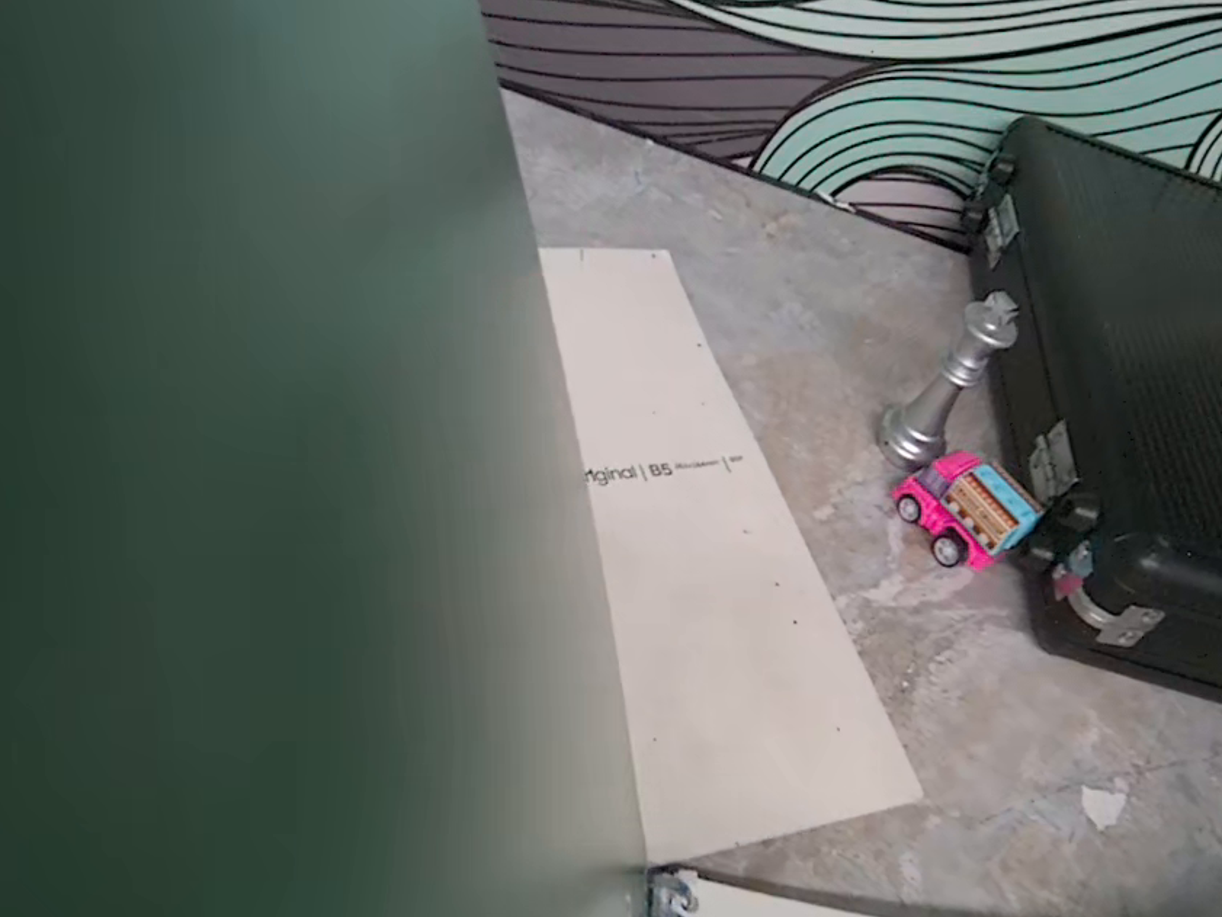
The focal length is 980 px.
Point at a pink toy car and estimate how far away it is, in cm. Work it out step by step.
Pixel: (965, 503)
Edges: (930, 467), (1004, 552)
Apparent size = sqrt((1004 - 930)**2 + (552 - 467)**2) = 113 px
Real size ~ 4.3 cm
Distance = focal length * real size / apparent size = 980 * 4.3 / 113 = 37.3 cm
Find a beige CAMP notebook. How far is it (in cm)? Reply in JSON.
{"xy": [762, 734], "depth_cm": 32.9}
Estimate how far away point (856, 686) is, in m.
0.35
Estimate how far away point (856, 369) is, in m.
0.46
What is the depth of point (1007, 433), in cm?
45.7
